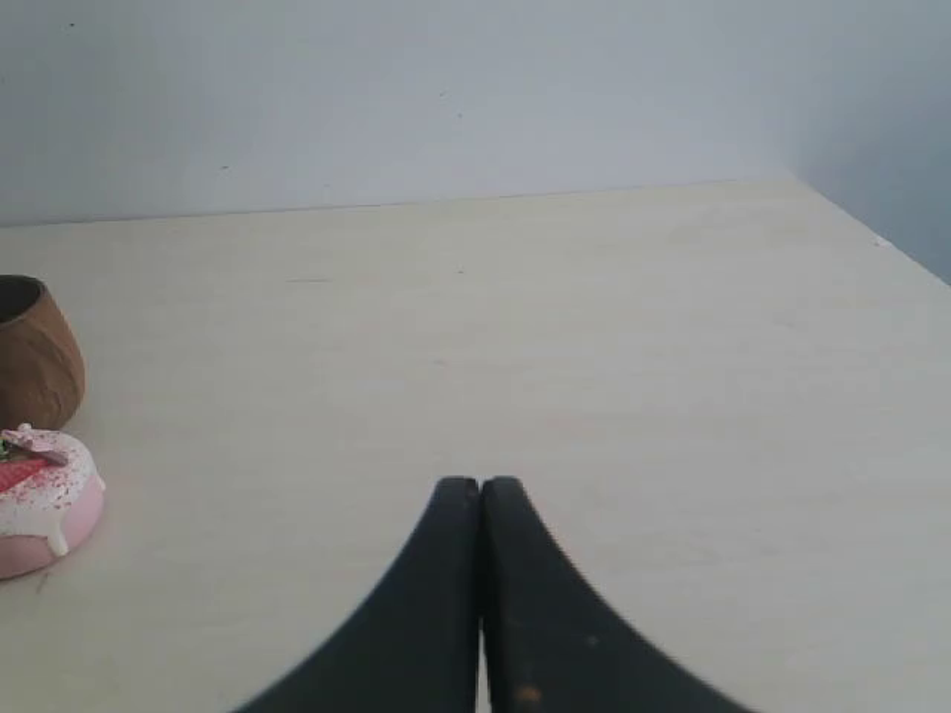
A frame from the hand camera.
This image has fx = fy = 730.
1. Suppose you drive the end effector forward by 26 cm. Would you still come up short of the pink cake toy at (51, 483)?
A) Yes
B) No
B
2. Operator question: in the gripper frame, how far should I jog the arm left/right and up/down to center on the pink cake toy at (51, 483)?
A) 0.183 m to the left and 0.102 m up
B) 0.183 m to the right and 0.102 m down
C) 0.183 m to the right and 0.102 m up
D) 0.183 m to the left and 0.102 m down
D
